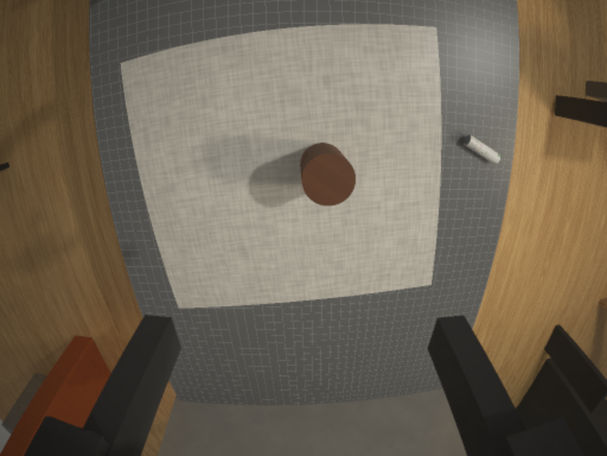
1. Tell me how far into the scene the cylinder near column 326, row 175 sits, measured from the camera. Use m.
The depth is 0.346 m.
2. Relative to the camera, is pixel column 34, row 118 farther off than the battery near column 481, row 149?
Yes
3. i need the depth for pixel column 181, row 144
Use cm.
The camera is 40.8 cm from pixel column 181, row 144.
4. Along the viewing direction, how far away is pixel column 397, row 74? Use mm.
The depth is 378 mm.
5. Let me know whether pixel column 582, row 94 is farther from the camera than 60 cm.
Yes
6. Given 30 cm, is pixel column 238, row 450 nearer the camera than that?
No
